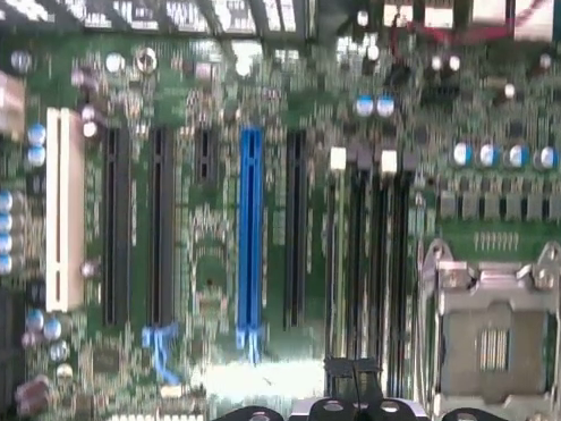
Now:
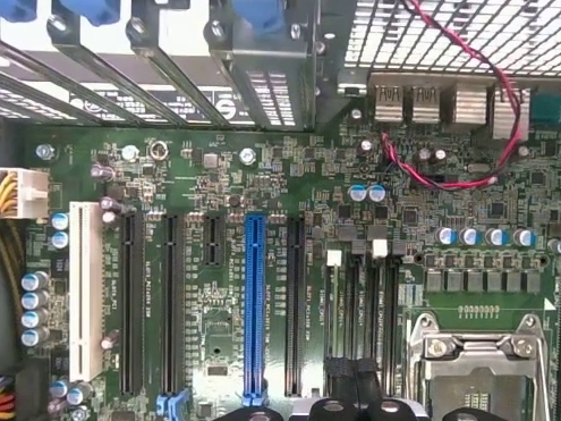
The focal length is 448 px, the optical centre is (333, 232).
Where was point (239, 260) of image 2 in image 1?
[234, 181]
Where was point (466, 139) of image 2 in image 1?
[482, 51]
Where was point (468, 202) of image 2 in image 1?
[484, 120]
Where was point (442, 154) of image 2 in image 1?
[456, 64]
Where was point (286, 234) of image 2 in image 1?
[285, 152]
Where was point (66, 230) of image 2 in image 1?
[43, 145]
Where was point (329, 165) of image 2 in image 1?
[332, 78]
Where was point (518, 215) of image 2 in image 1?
[538, 135]
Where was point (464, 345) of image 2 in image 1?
[480, 277]
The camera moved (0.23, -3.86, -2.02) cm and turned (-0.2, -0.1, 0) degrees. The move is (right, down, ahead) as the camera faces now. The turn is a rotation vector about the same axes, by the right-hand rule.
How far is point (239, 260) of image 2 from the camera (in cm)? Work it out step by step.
In image 1: (234, 181)
Lens distortion: small
With the camera's turn undone = (234, 181) rotated by (0.2, 0.1, 0) degrees = (235, 179)
Parallax in y = 179 - 260 = -81 px
Pixels from centre = 179 - 232 = -53 px
Depth = (focal length * move down - pixels from centre * move ahead) / parallax = (448 * (-3.86) - (-53) * (-2.02)) / (-81) = (-1729.28 - 107.06) / (-81) = -1836.34 / (-81) = 22.7 cm
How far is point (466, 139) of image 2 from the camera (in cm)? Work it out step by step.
In image 1: (482, 51)
Lens distortion: small
With the camera's turn undone = (482, 51) rotated by (0.2, 0.1, 0) degrees = (483, 49)
Parallax in y = 49 - 139 = -90 px
Pixels from centre = 49 - 232 = -183 px
Depth = (focal length * move down - pixels from centre * move ahead) / parallax = (448 * (-3.86) - (-183) * (-2.02)) / (-90) = (-1729.28 - 369.66) / (-90) = -2098.94 / (-90) = 23.3 cm
